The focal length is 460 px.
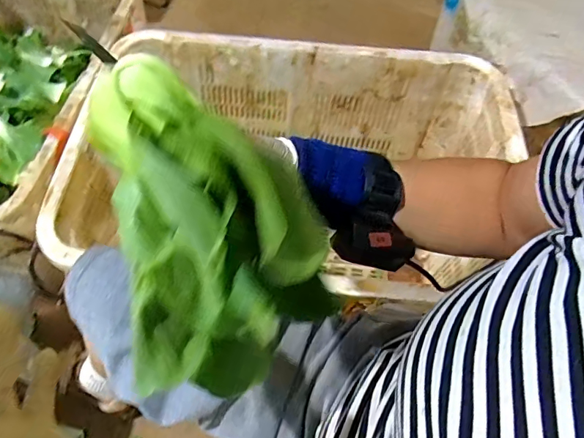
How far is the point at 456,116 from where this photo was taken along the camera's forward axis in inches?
35.48

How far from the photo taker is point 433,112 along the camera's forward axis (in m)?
0.916

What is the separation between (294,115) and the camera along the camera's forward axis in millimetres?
947

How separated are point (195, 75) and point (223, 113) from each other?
0.106 meters

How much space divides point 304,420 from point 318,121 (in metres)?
0.639

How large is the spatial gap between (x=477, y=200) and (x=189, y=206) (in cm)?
26.4

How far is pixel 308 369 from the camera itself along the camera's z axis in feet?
1.539

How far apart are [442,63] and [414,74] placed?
49mm

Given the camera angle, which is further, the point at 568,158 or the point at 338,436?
the point at 338,436

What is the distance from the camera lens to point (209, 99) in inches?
35.99

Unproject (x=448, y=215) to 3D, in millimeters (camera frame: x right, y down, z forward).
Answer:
(137, -3, 413)

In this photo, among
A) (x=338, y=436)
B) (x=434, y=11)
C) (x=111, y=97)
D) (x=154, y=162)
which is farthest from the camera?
(x=434, y=11)

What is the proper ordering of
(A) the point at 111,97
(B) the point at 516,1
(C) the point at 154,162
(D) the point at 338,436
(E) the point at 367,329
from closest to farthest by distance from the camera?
(C) the point at 154,162 < (A) the point at 111,97 < (D) the point at 338,436 < (E) the point at 367,329 < (B) the point at 516,1

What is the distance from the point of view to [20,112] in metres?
0.827

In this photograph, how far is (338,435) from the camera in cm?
38.4

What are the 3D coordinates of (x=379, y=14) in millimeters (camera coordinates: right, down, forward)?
(298, -698, 1592)

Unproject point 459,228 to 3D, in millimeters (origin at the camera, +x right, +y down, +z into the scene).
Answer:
(147, 9, 412)

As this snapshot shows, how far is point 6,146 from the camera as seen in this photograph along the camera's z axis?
0.778 m

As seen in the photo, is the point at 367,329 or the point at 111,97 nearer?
the point at 111,97

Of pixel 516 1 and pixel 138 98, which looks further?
pixel 516 1

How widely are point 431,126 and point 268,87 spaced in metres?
0.334

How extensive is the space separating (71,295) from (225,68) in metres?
0.536

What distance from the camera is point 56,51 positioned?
105.2cm
